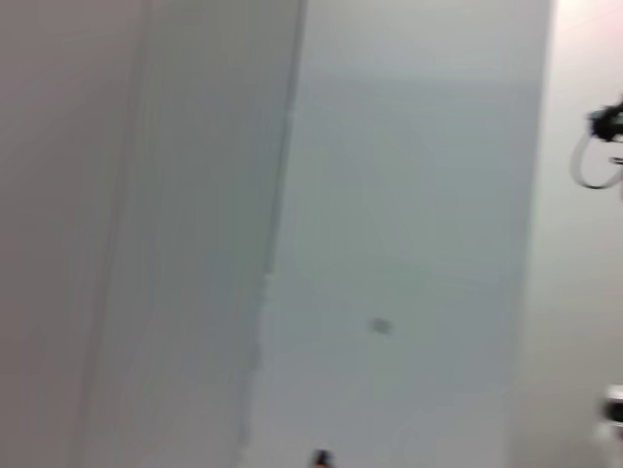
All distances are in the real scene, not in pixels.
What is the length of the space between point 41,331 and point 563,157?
1514 millimetres

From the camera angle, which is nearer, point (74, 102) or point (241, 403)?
point (74, 102)

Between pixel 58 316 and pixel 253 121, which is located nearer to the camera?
pixel 58 316

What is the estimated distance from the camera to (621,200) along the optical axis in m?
1.645

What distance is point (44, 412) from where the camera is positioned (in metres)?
0.571

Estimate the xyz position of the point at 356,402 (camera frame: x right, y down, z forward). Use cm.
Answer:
(8.0, 25.6, 92.0)

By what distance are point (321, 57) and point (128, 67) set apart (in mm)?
409

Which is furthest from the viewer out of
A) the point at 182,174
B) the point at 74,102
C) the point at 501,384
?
the point at 501,384

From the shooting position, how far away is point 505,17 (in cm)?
88.6

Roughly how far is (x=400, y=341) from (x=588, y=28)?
123.9 cm

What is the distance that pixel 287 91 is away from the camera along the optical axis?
38.33 inches

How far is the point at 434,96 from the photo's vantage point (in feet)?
2.978

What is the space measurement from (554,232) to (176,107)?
130.0 centimetres

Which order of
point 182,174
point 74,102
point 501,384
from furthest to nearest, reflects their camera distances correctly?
point 501,384 > point 182,174 > point 74,102

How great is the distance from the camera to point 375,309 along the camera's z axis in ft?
3.018

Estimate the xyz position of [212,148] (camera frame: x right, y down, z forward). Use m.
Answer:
(-0.124, -0.118, 0.794)

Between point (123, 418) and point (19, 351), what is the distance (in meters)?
0.189

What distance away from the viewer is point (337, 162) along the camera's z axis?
0.944 metres

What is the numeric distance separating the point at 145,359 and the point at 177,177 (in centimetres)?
22.2

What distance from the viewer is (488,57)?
2.918ft

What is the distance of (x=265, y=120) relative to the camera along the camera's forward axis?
92.5 centimetres

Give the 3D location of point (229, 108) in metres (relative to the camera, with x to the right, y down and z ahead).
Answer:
(-0.105, -0.177, 0.822)

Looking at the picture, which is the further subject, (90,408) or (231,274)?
(231,274)
